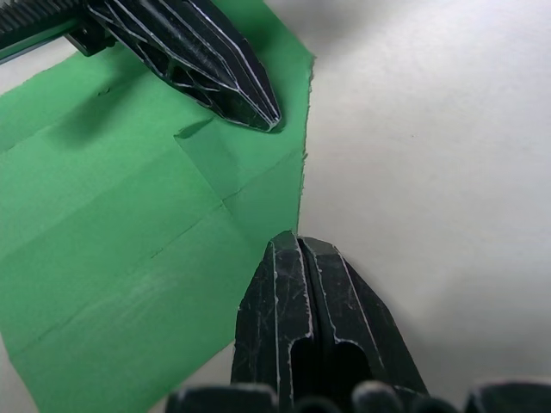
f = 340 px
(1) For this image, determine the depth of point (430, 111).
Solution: 118mm
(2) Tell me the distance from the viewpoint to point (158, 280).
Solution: 100mm
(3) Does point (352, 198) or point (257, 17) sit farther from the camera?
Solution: point (257, 17)
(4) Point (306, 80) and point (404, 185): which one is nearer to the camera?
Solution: point (404, 185)
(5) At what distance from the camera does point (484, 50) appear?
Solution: 127mm
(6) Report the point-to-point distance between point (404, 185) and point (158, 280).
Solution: 81mm
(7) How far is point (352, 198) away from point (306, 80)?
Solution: 52mm
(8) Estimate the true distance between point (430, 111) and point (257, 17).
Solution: 82mm
